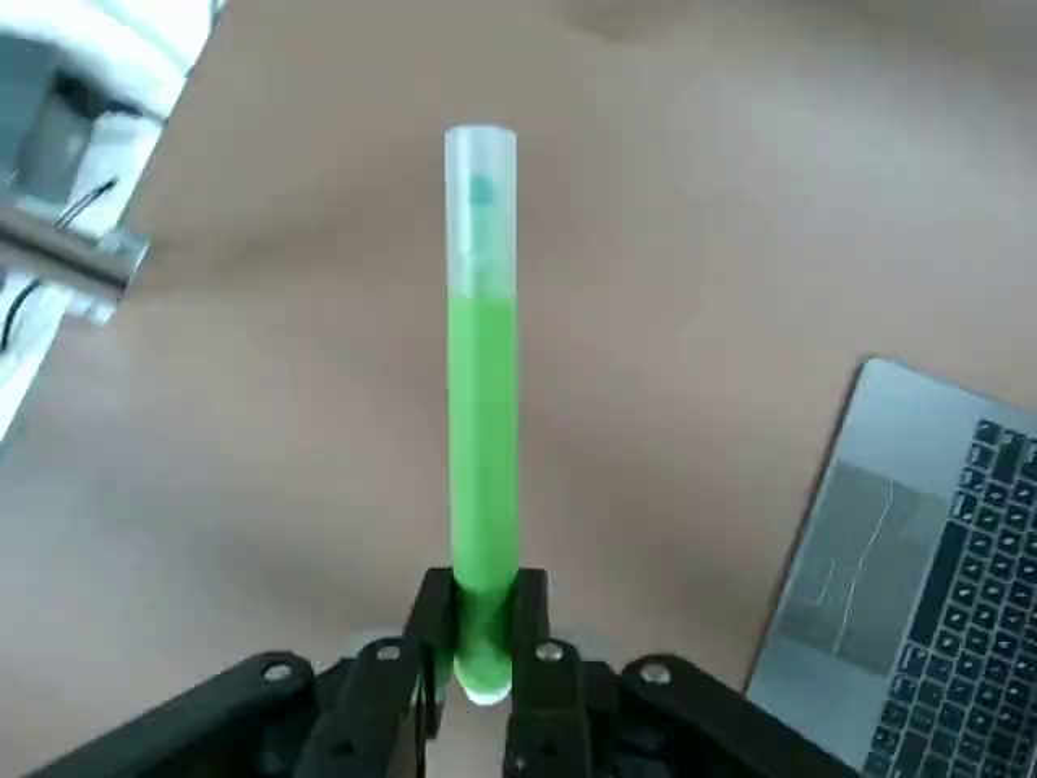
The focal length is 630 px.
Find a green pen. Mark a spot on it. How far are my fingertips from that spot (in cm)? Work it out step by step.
Where the fingertips would meet: at (488, 601), depth ≈ 15.6 cm
Green pen: at (482, 406), depth ≈ 13.4 cm
Forward = object depth − fingertip depth = 13.4 − 15.6 = -2.2 cm
Right of the fingertips ≈ 0.0 cm
Down from the fingertips ≈ -4.9 cm
Distance = √(forward² + right² + down²) = √((-2.2)² + 0.0² + (-4.9)²) = 5.4 cm
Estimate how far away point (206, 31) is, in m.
0.54
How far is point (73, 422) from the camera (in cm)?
50.8
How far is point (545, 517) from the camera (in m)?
0.48
